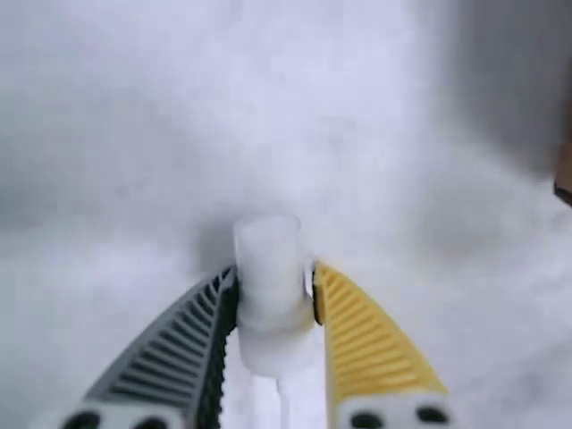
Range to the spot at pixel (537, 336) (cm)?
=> Around 15.0 cm.
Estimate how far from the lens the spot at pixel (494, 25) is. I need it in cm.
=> Roughly 10.6 cm from the viewpoint.
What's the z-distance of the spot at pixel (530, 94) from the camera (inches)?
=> 4.5 in.
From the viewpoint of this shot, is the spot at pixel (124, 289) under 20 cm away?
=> Yes
